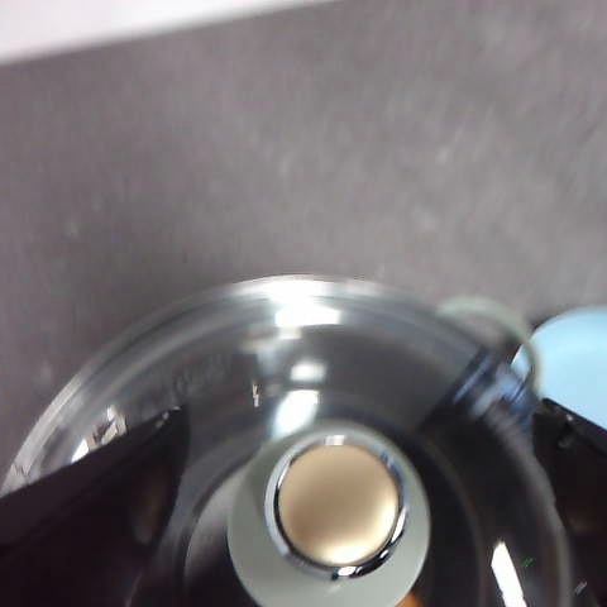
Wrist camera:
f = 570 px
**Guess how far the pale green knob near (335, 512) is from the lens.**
0.185 m

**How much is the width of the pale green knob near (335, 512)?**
0.038 m

